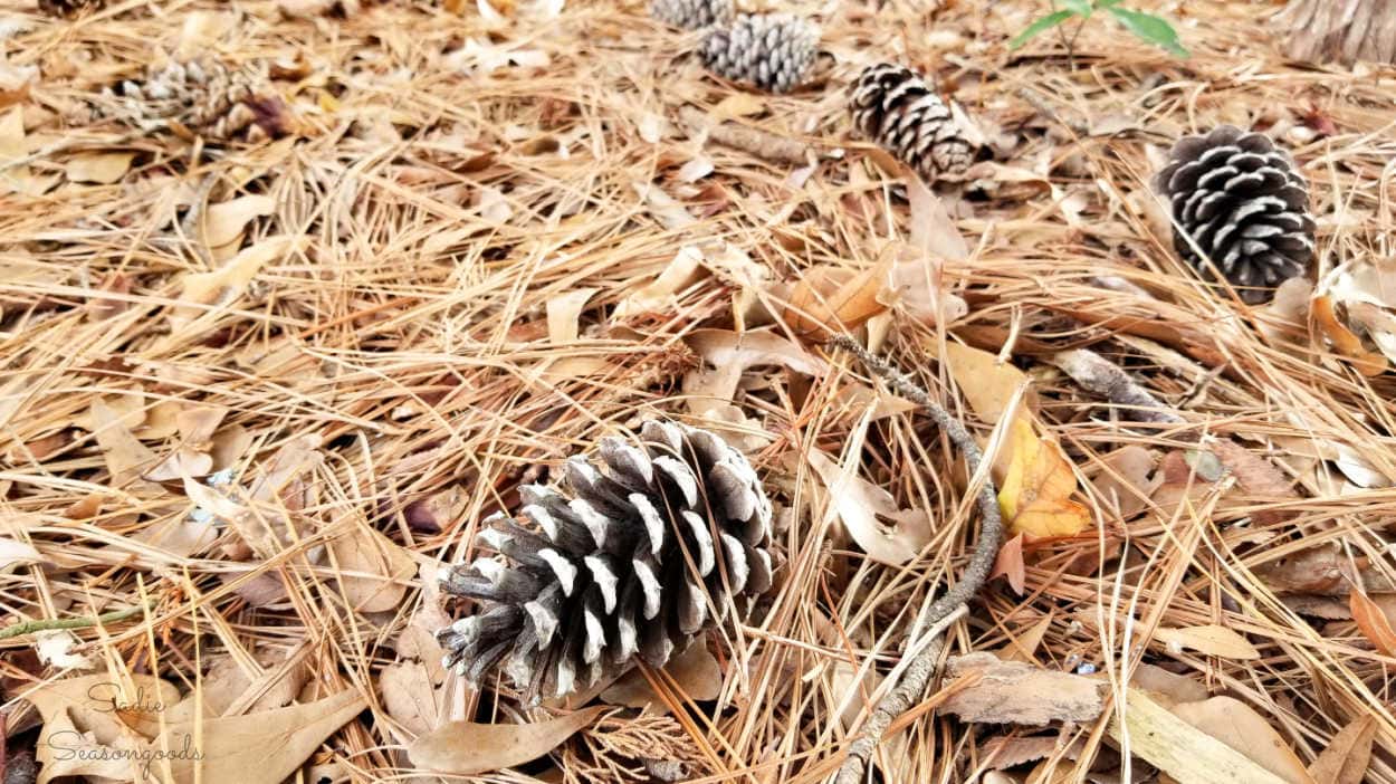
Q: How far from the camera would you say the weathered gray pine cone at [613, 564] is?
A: 24.8cm
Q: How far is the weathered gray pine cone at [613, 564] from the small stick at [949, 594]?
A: 9.5cm
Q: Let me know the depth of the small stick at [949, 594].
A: 26.7cm
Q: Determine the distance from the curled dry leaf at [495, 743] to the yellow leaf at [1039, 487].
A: 16.5cm
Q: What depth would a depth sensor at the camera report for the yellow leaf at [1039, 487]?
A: 27.5cm
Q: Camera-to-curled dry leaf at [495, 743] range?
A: 24.5cm
